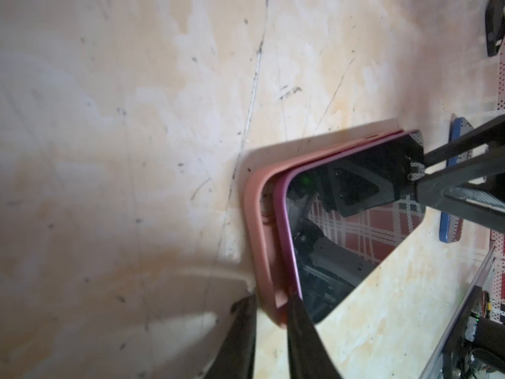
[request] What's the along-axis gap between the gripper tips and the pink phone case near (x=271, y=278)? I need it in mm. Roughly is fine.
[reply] 9
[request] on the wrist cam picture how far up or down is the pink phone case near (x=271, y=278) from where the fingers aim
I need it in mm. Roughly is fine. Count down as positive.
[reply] -9
